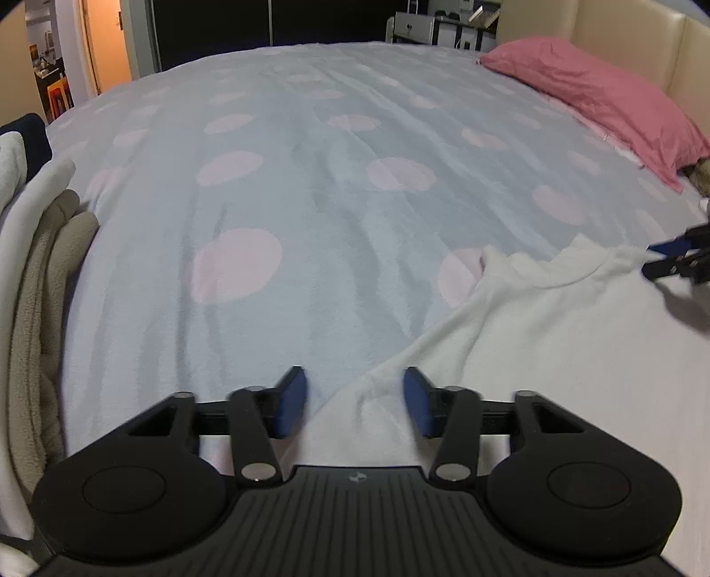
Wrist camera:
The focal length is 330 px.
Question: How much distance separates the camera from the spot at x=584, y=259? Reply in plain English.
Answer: 237 mm from the camera.

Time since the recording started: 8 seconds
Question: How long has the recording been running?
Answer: It has been running for 8 seconds.

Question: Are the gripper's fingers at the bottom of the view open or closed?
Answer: The gripper is open, with a clear gap between its two fingers.

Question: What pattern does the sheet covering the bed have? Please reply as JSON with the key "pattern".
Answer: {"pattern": "polka dots"}

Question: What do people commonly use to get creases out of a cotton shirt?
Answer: A clothes iron

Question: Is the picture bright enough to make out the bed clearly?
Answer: Yes, the light is bright enough to see the bed clearly.

